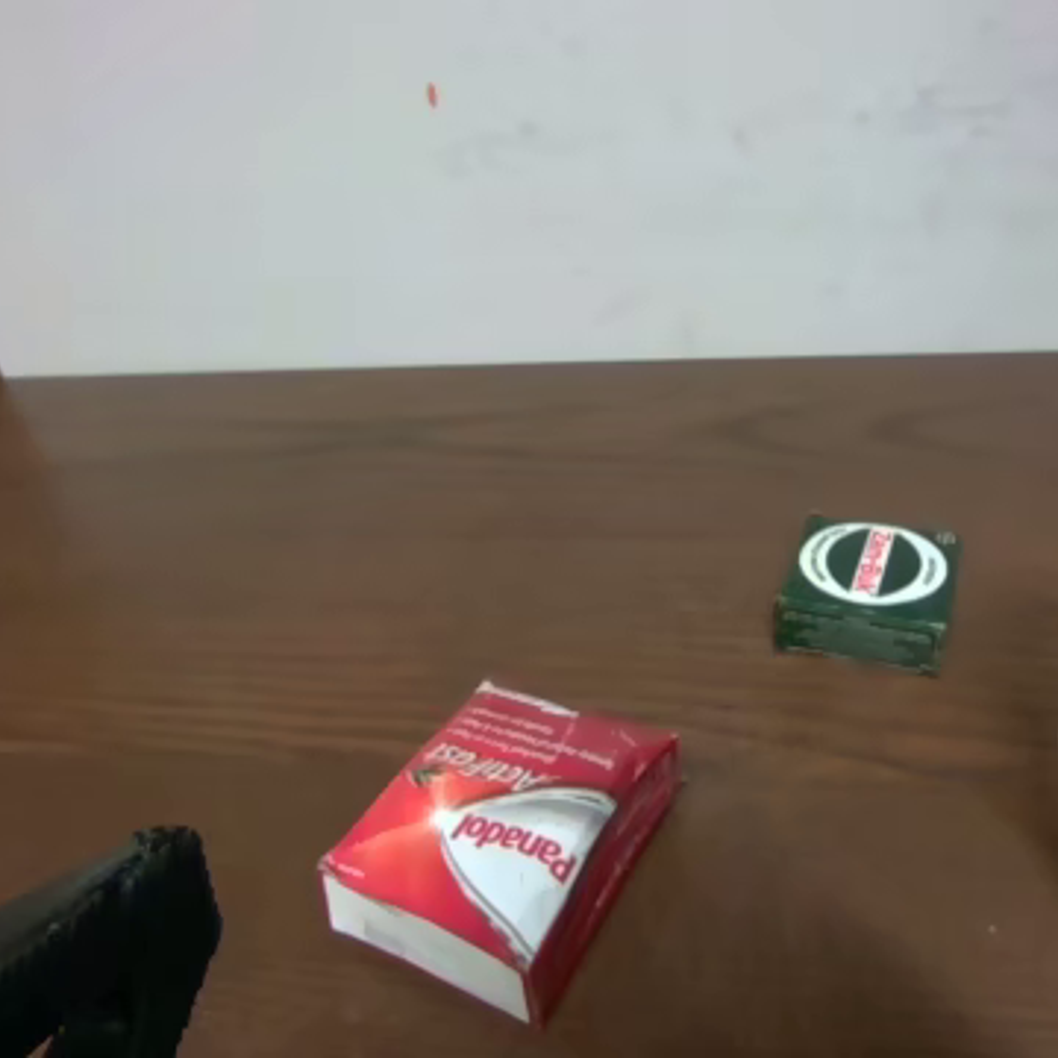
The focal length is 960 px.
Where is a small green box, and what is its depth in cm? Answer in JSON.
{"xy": [865, 598], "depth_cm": 35.2}
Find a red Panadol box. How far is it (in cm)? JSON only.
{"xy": [474, 871], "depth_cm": 25.2}
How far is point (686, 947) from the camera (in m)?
0.27
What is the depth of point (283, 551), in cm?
46.5
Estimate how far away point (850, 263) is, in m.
0.57
